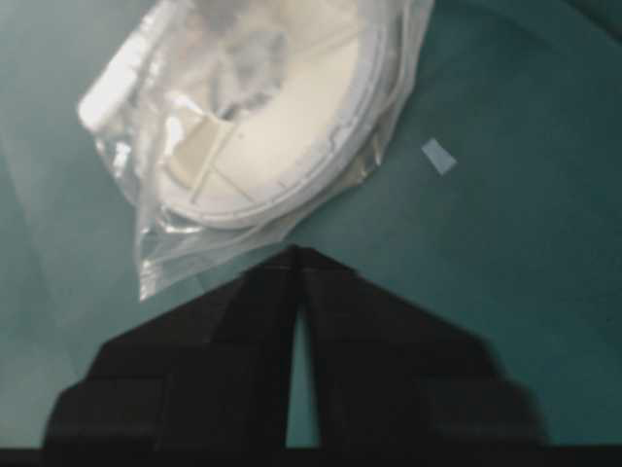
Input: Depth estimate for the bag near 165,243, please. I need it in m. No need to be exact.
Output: around 0.37m
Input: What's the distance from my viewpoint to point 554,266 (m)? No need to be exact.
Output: around 0.25m
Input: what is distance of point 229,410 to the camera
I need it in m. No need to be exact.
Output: around 0.09m
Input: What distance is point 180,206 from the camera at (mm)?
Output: around 371mm
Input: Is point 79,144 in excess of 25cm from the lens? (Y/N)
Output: Y
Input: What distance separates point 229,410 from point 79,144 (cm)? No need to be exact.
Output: around 40cm
